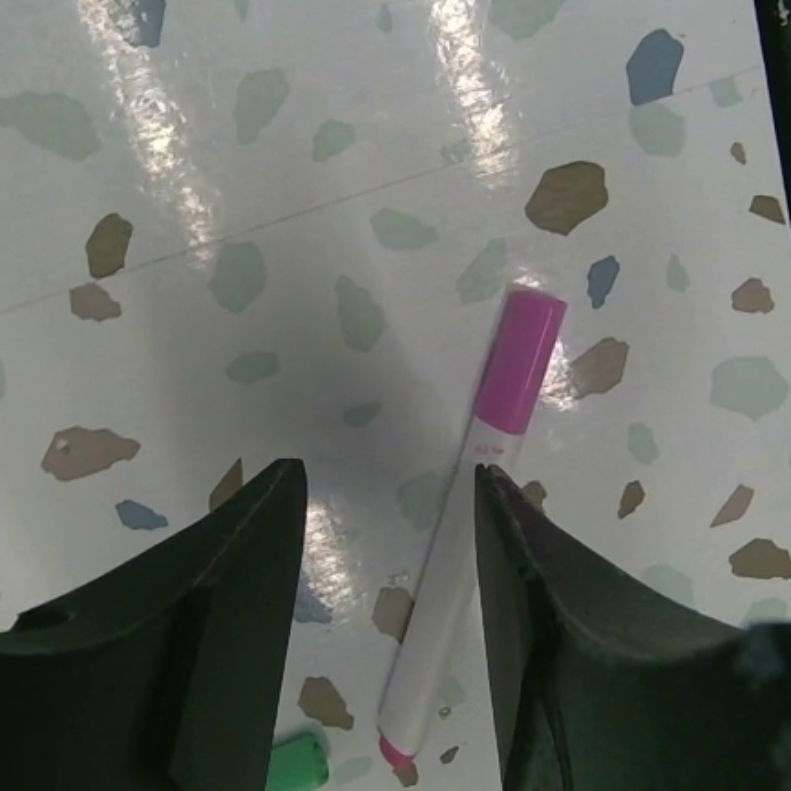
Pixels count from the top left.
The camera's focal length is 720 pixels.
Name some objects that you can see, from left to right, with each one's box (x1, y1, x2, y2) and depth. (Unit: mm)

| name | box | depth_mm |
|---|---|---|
| pink and white marker | [378, 289, 566, 767] | 157 |
| translucent pink object | [475, 289, 566, 435] | 157 |

